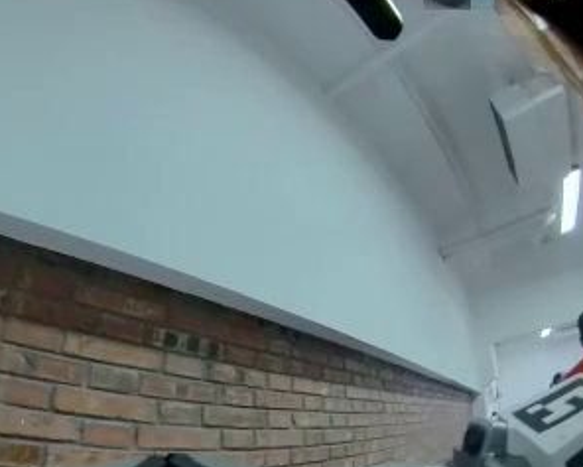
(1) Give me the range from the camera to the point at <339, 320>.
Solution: 103.0 cm
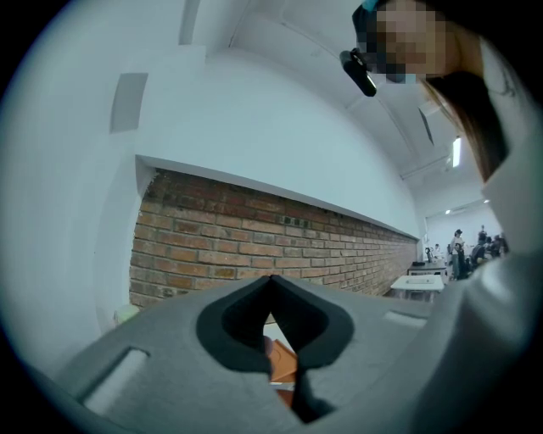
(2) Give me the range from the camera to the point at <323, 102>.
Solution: 111.2 cm
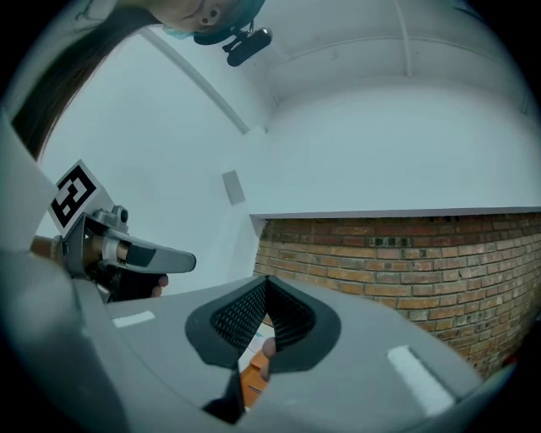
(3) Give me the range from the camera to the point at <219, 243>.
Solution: 78.8 cm
